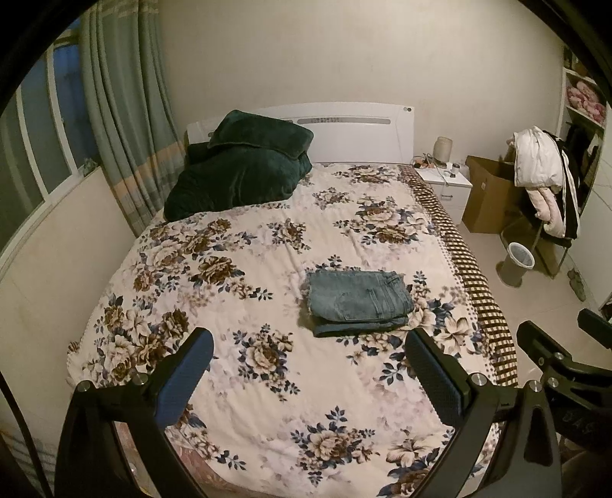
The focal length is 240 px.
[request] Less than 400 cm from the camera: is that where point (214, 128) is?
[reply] yes
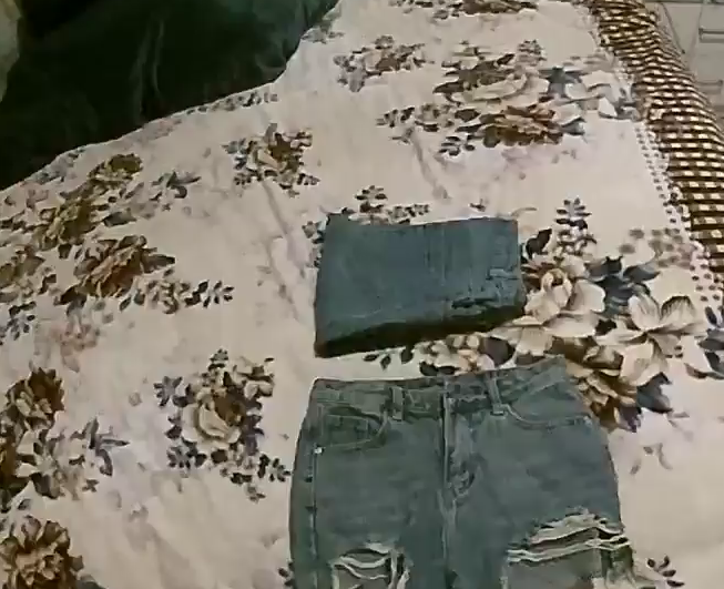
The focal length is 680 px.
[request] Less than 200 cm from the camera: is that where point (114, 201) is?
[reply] yes
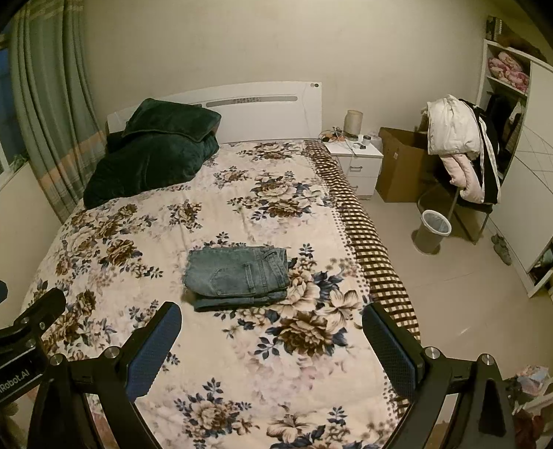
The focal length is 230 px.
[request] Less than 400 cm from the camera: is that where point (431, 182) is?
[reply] yes
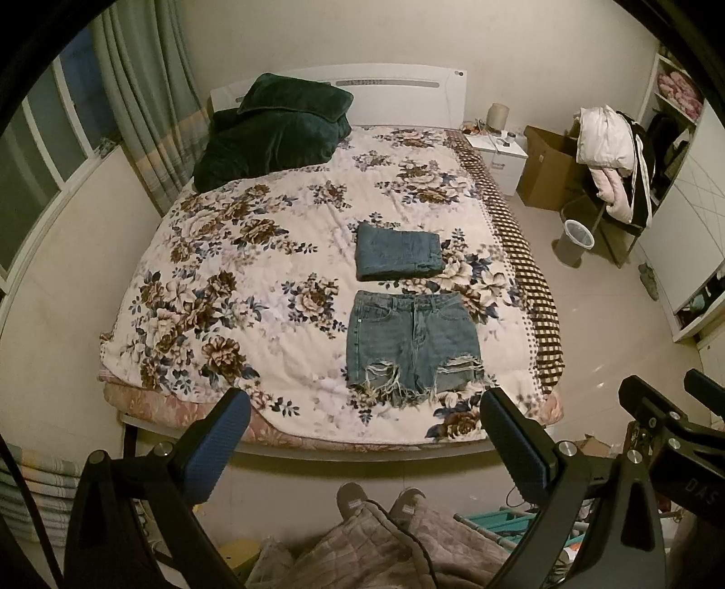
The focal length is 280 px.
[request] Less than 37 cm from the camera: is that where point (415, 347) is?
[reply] no
